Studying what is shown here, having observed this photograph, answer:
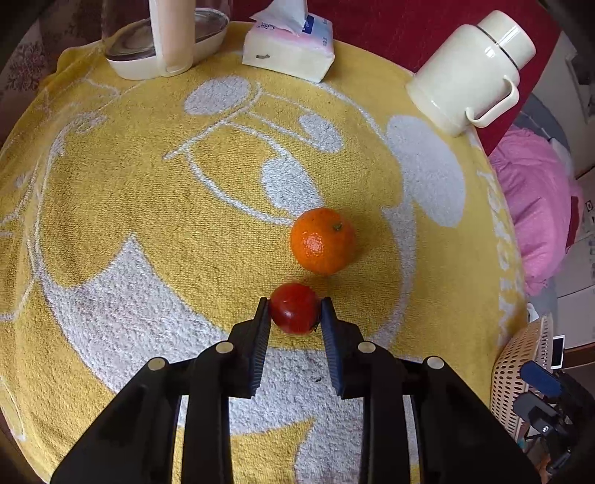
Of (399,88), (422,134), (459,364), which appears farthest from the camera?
(399,88)

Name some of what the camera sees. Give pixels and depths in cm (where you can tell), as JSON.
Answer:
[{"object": "small red fruit", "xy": [295, 315], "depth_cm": 10.9}, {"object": "glass kettle", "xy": [164, 37]}, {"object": "basket", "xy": [521, 357]}, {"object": "tissue pack", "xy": [288, 48], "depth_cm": 16.6}, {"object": "orange mandarin", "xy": [322, 241], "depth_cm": 12.5}, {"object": "cream thermos", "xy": [472, 71]}]

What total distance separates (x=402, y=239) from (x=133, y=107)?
0.27 meters

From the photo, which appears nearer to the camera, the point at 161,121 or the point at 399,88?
the point at 161,121

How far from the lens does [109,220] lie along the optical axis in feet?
0.38

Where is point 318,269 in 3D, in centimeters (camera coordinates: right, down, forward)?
(1.3, 1.4, 13.3)

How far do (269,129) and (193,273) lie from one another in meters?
0.12

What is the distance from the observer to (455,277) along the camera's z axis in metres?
0.19

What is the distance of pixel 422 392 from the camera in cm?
5.9

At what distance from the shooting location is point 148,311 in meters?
0.11

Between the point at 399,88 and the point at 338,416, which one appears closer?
the point at 338,416

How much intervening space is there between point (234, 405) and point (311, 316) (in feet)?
0.25

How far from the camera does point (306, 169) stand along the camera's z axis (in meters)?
0.17

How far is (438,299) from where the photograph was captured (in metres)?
0.18

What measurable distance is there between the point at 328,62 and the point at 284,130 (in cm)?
10.5

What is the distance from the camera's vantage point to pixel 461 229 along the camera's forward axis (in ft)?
0.69

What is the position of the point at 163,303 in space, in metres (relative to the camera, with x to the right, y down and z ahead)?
(-0.079, 0.034, 0.118)

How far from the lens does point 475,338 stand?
0.18 metres
